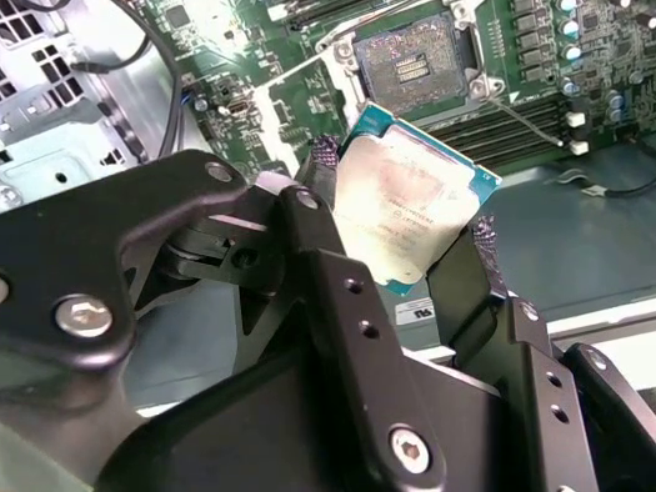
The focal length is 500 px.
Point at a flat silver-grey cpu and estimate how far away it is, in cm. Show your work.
Pixel: (415, 214)
Edge pixels: (336, 168), (455, 239)
Size in pixels = √((455 − 336)² + (239 − 168)²) = 139 px
True size ≈ 4.1 cm
Depth = focal length × true size / size in pixels = 500 × 4.1 / 139 = 14.7 cm
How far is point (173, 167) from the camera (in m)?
0.099
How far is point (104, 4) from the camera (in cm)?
29.7
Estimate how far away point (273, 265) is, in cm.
11.4
